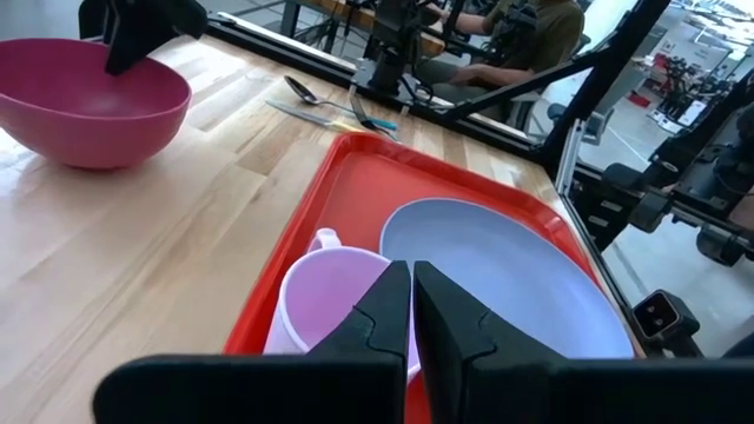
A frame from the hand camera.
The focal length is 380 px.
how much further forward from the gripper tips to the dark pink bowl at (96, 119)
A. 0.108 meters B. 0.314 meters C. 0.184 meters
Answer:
C
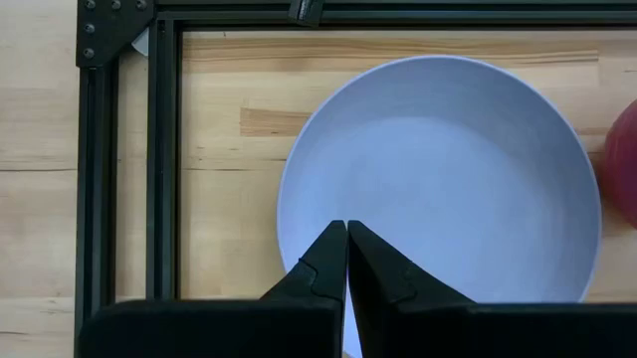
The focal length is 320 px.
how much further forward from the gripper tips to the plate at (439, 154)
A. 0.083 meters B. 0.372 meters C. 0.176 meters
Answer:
C
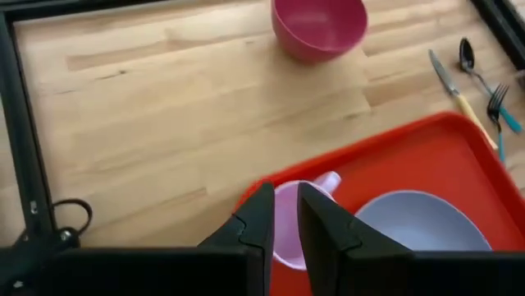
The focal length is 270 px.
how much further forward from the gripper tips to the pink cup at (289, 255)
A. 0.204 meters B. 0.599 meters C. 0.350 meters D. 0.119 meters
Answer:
D
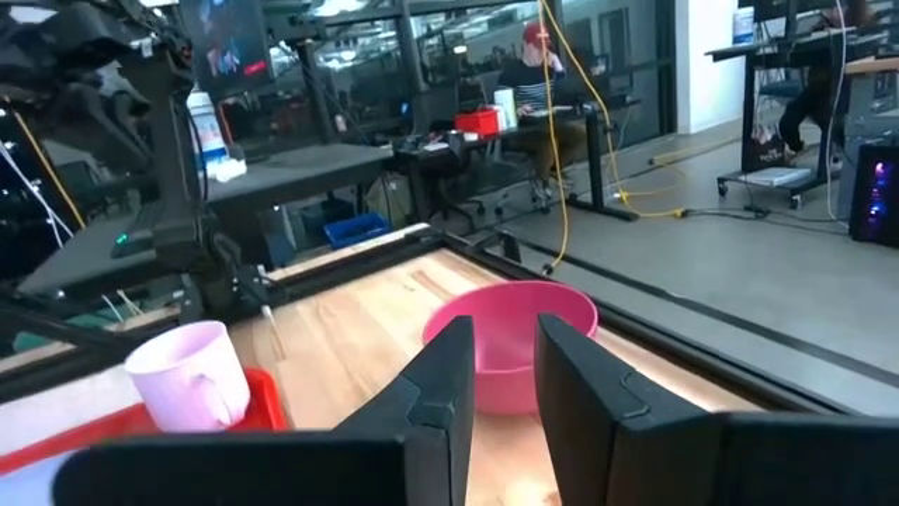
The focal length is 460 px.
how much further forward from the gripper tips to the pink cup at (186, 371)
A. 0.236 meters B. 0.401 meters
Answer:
A
